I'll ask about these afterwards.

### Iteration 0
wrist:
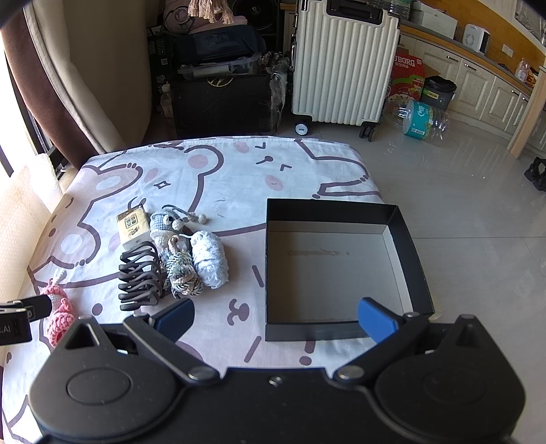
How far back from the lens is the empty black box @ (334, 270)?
0.358 meters
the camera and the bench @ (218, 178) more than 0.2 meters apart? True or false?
True
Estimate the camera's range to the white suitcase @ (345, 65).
0.698 meters
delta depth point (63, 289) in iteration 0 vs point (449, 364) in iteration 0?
0.258 meters

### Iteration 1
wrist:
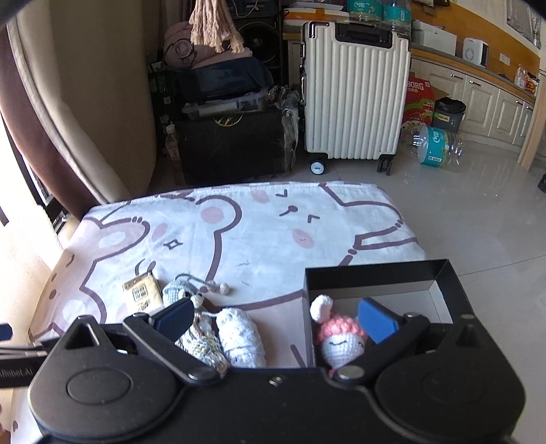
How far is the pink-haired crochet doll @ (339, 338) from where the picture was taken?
0.227 meters
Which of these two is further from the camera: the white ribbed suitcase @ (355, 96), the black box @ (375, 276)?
The white ribbed suitcase
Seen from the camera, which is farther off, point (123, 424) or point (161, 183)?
Point (161, 183)
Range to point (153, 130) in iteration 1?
0.794 meters
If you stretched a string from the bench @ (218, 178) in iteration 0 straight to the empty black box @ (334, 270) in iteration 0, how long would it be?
0.280 meters

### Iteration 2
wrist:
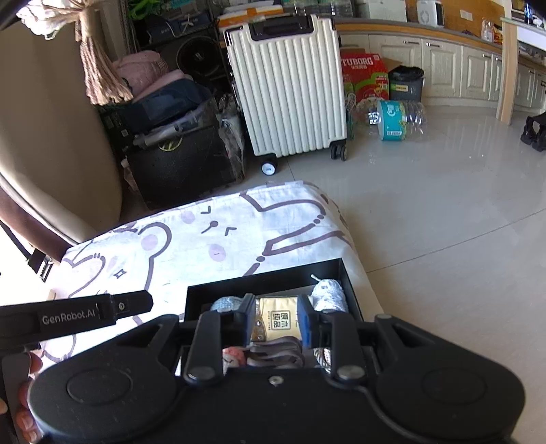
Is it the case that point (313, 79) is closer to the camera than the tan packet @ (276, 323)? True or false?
False
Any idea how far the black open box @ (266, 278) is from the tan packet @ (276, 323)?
0.058 meters
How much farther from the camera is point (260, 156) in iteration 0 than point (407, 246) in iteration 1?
0.125 meters
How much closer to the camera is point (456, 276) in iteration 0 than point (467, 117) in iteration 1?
0.582 meters
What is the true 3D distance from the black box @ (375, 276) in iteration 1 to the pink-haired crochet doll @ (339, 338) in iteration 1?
0.108 meters
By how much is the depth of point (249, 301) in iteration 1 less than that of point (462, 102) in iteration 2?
0.856 meters
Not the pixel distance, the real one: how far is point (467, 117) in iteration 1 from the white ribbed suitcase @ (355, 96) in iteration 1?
1.091 meters
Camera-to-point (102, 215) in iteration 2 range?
0.701 meters
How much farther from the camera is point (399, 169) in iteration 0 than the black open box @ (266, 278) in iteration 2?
0.508 meters
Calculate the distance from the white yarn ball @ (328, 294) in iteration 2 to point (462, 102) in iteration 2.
1.761 meters
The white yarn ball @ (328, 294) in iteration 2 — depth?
0.295 meters
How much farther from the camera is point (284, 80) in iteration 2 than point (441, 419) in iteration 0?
0.649 meters
